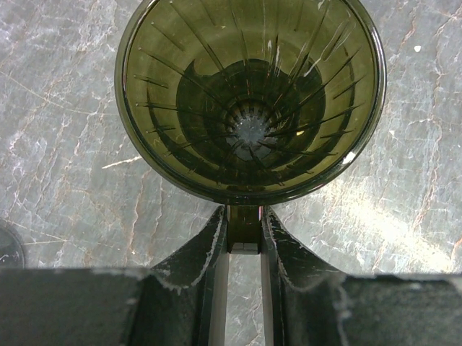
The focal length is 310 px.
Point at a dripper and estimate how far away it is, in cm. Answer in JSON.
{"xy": [250, 101], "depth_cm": 18.2}
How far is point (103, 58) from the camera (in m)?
0.323
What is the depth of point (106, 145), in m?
0.306
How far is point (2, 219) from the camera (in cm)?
29.2
